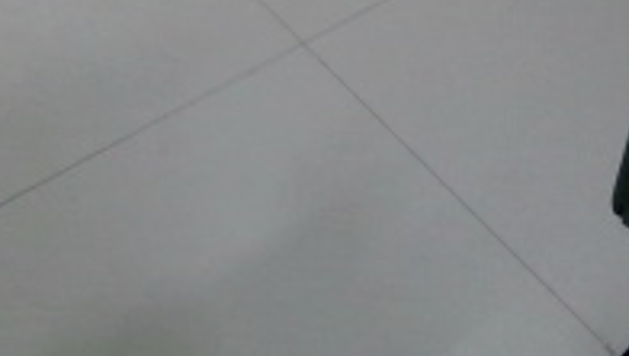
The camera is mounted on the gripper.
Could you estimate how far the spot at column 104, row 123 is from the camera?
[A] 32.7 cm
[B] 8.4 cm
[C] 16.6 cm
[C]
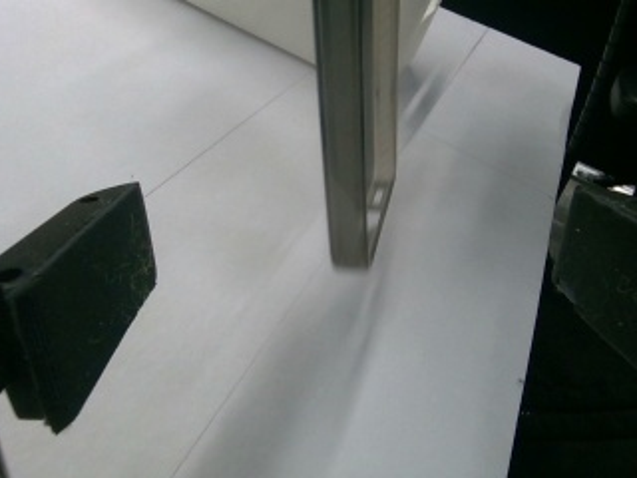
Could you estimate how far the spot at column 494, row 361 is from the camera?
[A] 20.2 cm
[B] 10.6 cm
[A]
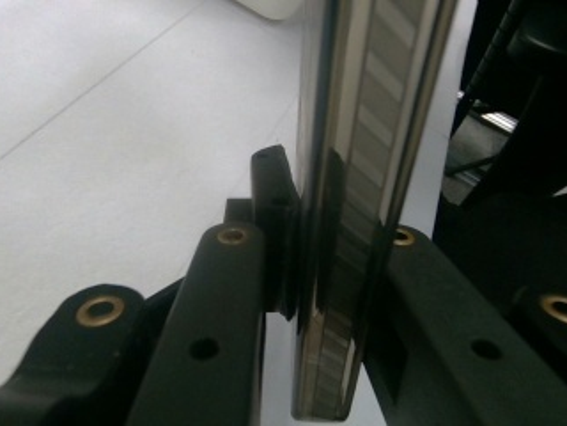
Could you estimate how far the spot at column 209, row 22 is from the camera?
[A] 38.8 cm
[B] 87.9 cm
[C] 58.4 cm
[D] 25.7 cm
[D]
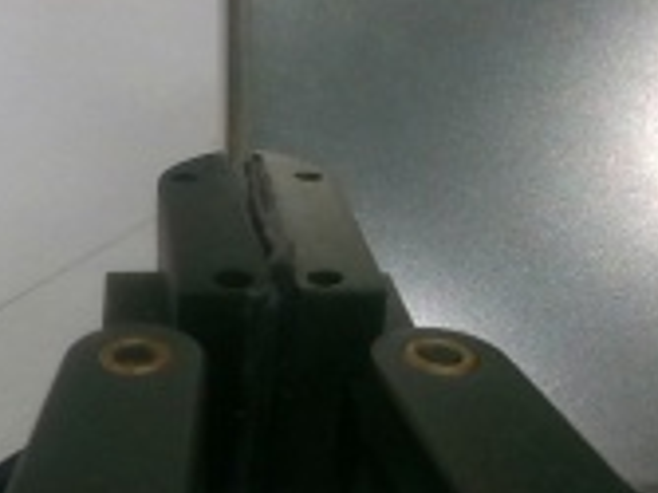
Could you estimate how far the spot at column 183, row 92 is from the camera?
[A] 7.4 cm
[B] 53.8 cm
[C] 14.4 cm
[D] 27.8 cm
[D]
